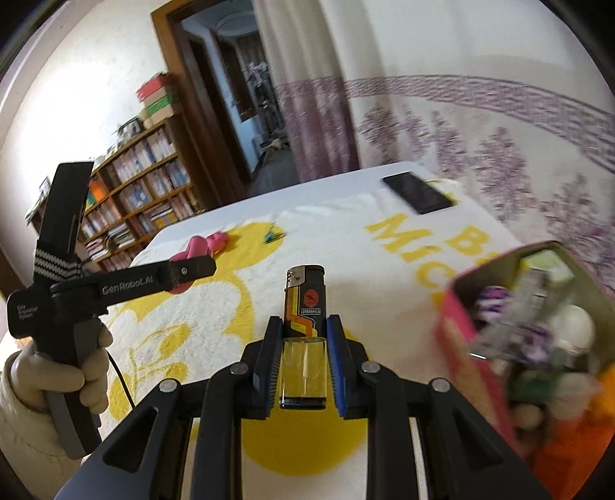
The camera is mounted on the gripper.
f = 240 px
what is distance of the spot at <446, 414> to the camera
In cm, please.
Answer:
About 5.2 cm from the camera.
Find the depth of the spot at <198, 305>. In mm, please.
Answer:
About 311 mm.
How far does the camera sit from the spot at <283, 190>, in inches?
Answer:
Estimated at 22.9 in.
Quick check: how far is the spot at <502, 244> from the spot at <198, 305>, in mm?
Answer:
I'd say 435 mm.
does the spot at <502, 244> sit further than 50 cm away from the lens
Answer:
no
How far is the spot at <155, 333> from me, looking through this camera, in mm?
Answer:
The camera is 284 mm from the spot at <155, 333>.
